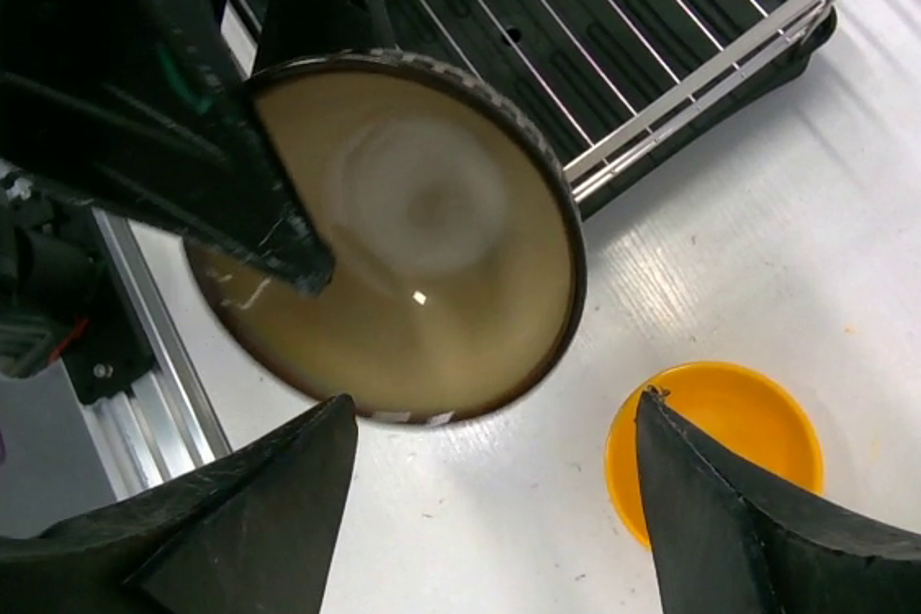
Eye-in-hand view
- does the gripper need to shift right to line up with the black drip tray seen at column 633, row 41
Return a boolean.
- True
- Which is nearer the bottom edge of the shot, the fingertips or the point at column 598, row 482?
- The point at column 598, row 482
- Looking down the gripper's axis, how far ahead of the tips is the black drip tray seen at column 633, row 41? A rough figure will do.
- About 327 mm
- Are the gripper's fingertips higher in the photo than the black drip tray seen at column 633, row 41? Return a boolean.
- False
